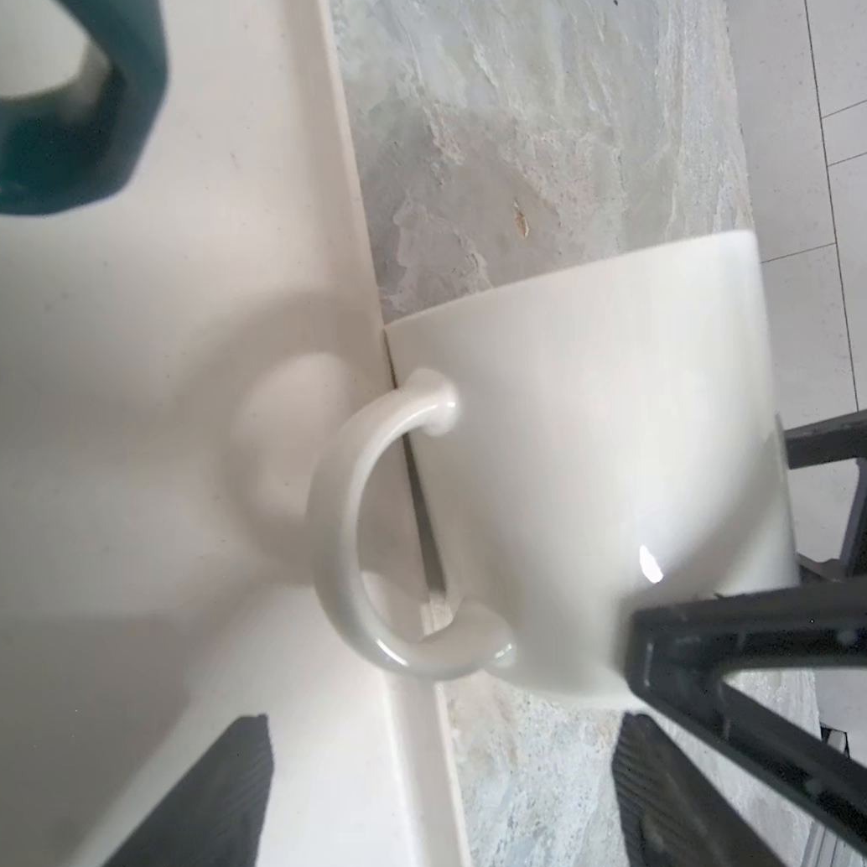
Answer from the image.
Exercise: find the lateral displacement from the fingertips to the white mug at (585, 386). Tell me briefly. Probably 2.7 cm to the right.
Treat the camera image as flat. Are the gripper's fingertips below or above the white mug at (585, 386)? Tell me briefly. The gripper's fingertips appear below the white mug at (585, 386) in the camera image.
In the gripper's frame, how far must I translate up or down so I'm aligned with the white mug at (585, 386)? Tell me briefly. The gripper should go 4.3 cm up.
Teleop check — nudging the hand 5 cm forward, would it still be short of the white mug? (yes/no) no
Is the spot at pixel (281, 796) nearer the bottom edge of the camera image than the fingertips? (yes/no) Yes.
